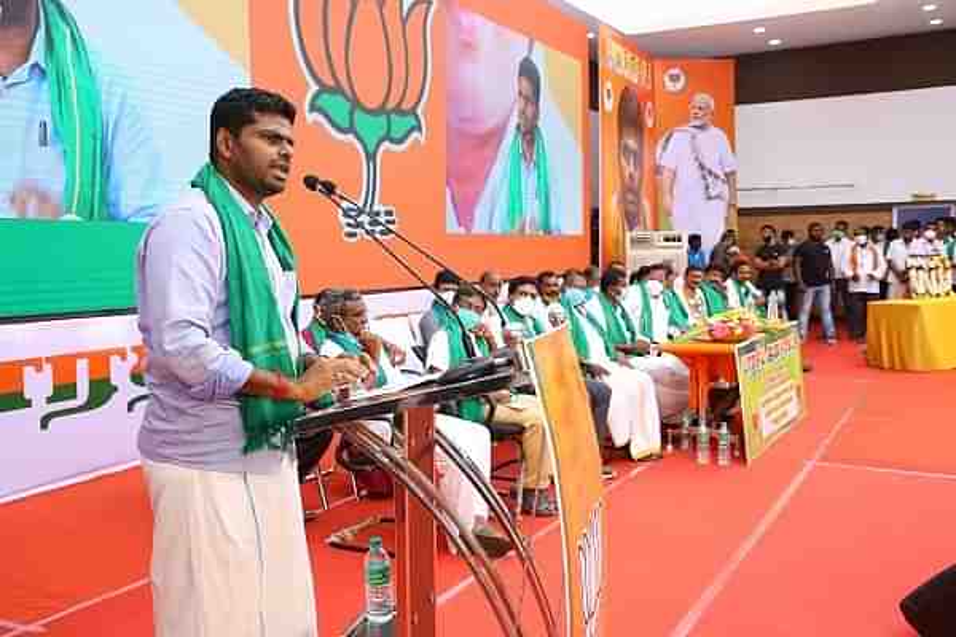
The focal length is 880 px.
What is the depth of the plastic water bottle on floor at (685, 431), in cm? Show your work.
Edges: (686, 410), (684, 451)
Actual span: about 25.5 cm
Span in the image = sqrt((686 - 684)^2 + (451 - 410)^2) = 41 px
Depth = focal length * actual span / span in the image = 880 * 25.5 / 41 = 547.3 cm
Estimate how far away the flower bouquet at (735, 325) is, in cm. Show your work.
Edges: (706, 327), (758, 322)
Actual span: about 31.4 cm
Span in the image = sqrt((758 - 706)^2 + (327 - 322)^2) = 52 px
Depth = focal length * actual span / span in the image = 880 * 31.4 / 52 = 531.4 cm
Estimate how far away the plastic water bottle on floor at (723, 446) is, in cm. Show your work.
Edges: (723, 421), (723, 465)
Actual span: about 25.3 cm
Span in the image = 465 - 421 = 44 px
Depth = focal length * actual span / span in the image = 880 * 25.3 / 44 = 506.0 cm
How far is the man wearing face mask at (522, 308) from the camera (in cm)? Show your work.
Edges: (525, 277), (525, 340)
Actual span: about 38.4 cm
Span in the image = 340 - 277 = 63 px
Depth = focal length * actual span / span in the image = 880 * 38.4 / 63 = 536.4 cm
